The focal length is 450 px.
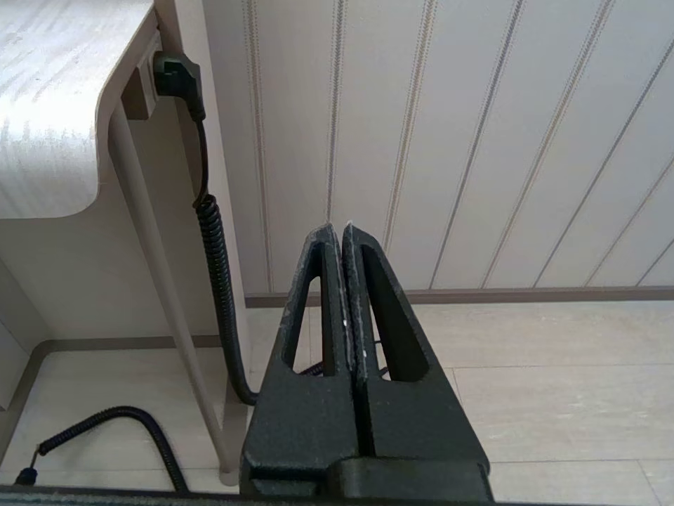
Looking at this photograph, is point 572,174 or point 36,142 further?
point 572,174

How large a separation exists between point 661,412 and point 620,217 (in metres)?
0.450

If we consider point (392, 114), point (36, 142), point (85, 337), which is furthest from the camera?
point (85, 337)

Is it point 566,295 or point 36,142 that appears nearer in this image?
point 36,142

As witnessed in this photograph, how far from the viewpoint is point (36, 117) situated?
9.78 inches

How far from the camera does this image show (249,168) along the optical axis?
875 millimetres

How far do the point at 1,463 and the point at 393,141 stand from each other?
106.7 centimetres

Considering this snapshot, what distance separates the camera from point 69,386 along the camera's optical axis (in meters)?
1.032

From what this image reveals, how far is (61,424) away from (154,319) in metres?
0.312

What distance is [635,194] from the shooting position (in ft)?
3.332

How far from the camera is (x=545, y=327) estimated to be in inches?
47.27

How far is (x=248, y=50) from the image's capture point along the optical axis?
2.310 ft

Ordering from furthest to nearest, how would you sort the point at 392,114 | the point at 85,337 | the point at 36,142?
the point at 85,337, the point at 392,114, the point at 36,142

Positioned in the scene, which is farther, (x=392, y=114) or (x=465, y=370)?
(x=465, y=370)

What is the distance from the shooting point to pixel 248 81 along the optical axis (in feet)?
2.434

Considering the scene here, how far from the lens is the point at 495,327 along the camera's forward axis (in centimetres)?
120.1

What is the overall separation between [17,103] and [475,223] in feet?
3.110

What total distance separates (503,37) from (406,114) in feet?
0.618

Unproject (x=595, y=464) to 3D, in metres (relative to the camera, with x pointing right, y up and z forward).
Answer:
(0.545, -0.448, 0.988)

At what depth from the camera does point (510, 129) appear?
2.841 ft

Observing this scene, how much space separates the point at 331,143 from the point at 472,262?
52.1 centimetres

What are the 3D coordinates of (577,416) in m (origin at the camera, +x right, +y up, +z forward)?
(0.541, -0.369, 1.055)

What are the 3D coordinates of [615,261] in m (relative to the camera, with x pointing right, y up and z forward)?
(0.699, -0.020, 1.187)
